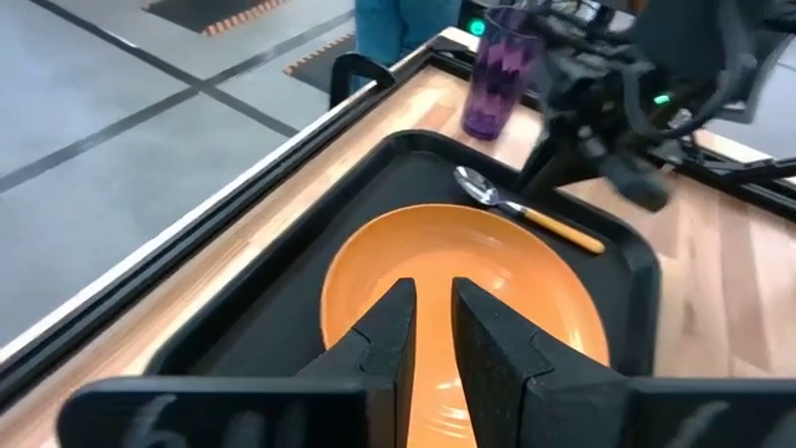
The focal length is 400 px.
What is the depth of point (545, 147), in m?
0.38
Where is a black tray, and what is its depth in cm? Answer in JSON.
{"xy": [250, 336], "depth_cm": 33.2}
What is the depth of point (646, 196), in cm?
29.5
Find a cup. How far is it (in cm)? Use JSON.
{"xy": [510, 47], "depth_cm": 48.6}
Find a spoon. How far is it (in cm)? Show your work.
Position in the image: (474, 182)
Opposite edges: (454, 173), (596, 253)
Size in pixels = √((596 − 454)² + (253 − 173)²) = 163 px
Real size ≈ 18.9 cm
Distance = focal length × real size ÷ size in pixels = 400 × 18.9 ÷ 163 = 46.4 cm
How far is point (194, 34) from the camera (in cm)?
231.7
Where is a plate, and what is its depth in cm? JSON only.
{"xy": [432, 243], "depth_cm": 42.3}
